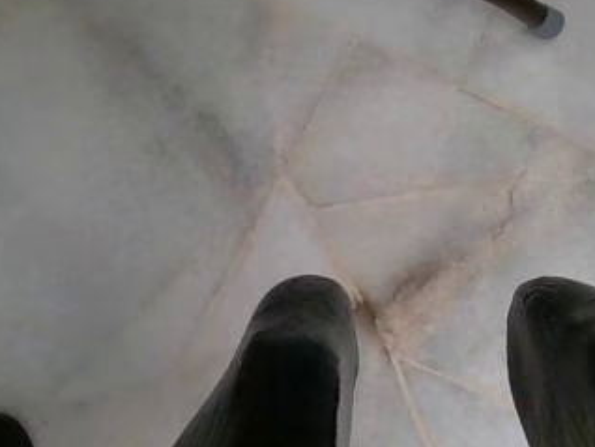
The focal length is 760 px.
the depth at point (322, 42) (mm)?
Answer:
about 706 mm
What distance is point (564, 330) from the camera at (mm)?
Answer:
about 80 mm
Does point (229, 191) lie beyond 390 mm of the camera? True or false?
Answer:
true
